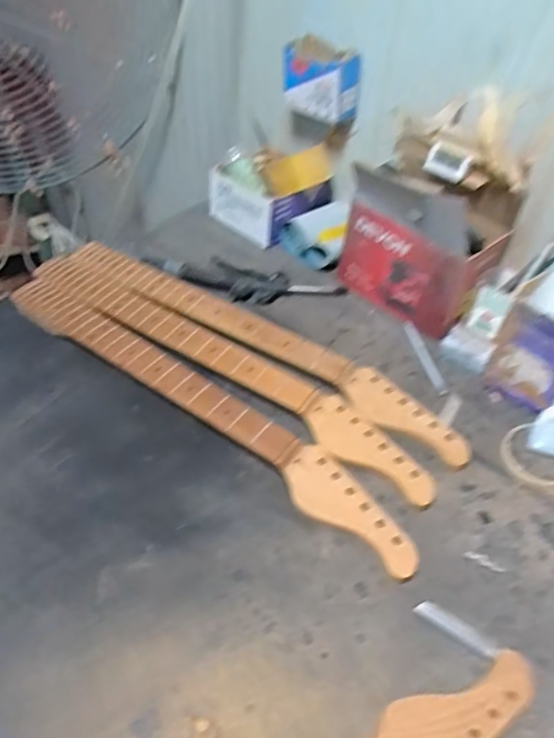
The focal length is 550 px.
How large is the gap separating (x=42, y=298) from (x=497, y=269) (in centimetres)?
65.9

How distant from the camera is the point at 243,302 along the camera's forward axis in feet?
2.78

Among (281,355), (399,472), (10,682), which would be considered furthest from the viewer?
(281,355)

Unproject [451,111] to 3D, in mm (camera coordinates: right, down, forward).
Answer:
(231, -342, 735)

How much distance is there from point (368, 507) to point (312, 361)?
0.700 feet

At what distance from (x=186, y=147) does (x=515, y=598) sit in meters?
1.22

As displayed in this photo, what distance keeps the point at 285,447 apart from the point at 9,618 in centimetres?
32.5

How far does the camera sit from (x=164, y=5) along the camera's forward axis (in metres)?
1.12

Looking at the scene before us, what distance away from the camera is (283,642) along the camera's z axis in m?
0.53

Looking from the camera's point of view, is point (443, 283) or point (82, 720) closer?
point (82, 720)

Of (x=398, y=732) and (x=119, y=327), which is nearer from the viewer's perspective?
(x=398, y=732)

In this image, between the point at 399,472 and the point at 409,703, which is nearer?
the point at 409,703

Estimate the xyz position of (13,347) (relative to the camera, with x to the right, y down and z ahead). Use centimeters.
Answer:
(-36.3, -3.0, 76.4)

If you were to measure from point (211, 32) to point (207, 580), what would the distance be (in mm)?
1021

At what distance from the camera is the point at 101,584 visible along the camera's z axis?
1.820 feet

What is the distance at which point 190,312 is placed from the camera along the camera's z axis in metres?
0.80

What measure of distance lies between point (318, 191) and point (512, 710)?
0.78 meters

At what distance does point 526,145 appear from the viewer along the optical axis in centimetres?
70.8

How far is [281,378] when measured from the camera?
718mm

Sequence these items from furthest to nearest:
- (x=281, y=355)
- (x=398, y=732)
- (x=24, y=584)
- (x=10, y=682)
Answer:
(x=281, y=355) → (x=24, y=584) → (x=10, y=682) → (x=398, y=732)

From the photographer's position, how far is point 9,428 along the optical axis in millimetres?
675

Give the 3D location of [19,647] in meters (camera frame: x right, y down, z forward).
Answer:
(-0.238, 0.257, 0.512)

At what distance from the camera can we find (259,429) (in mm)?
661
